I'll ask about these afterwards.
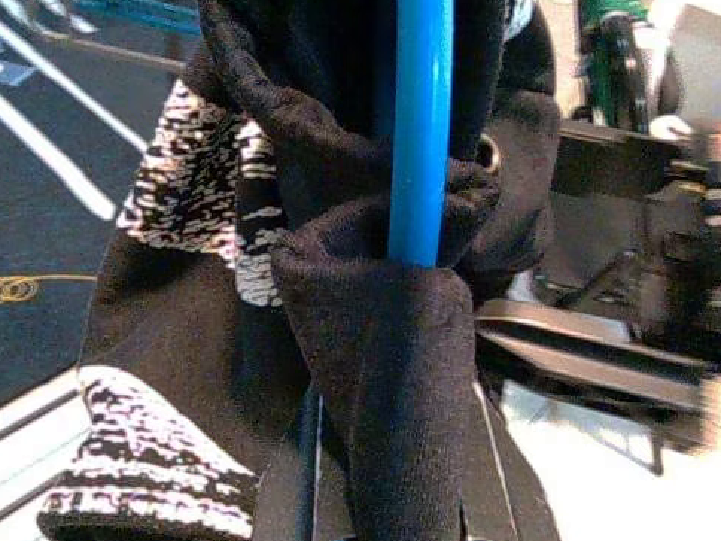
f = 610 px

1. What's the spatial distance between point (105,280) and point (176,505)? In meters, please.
0.081 m
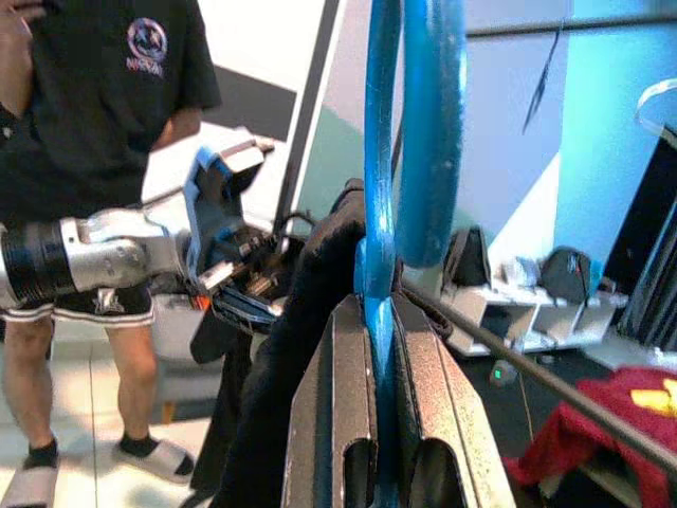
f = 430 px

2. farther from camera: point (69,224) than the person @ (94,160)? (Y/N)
N
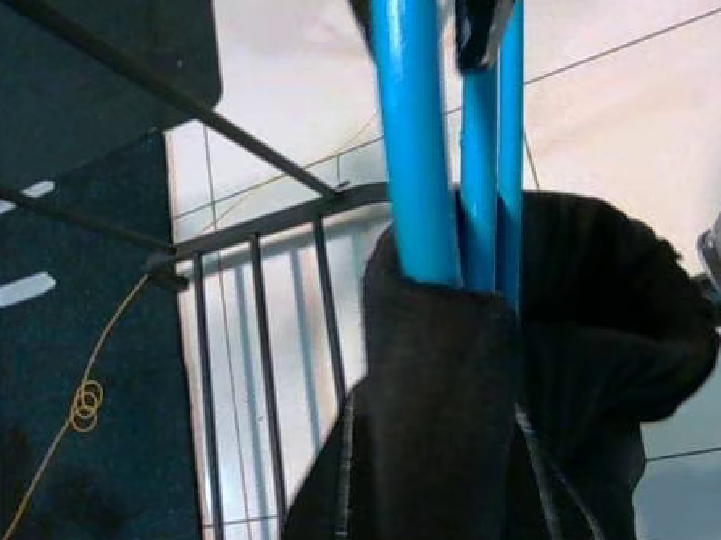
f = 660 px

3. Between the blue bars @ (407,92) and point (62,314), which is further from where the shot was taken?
Point (62,314)
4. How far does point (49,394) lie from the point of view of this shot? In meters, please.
1.264 m
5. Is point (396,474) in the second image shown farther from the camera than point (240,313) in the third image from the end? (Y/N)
N
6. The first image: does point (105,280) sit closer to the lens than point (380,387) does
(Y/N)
N
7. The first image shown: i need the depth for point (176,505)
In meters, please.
0.098 m
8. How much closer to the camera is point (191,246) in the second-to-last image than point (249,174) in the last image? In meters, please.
0.824 m
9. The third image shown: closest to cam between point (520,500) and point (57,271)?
Point (520,500)
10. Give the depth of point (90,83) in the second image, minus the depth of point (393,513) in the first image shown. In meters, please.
0.772 m
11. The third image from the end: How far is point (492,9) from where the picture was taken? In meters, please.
0.082 m
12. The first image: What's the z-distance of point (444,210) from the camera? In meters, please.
0.076 m
